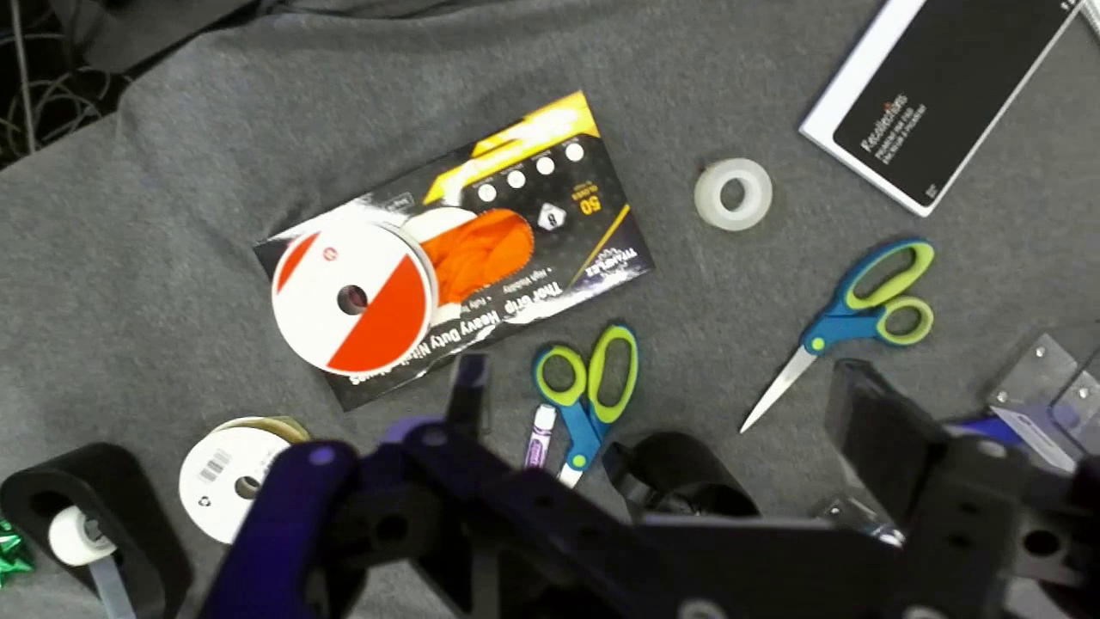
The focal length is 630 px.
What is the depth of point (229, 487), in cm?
49.4
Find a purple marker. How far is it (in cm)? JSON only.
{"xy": [547, 413], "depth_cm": 50.8}
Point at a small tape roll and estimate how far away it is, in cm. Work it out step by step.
Pixel: (742, 170)
Edges: (694, 195), (772, 195)
Apparent span = 772 − 694 = 78 px
Actual span ≈ 5.8 cm
Depth = focal length × actual span / apparent span = 630 × 5.8 / 78 = 46.8 cm
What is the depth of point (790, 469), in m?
0.540
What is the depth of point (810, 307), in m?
0.515
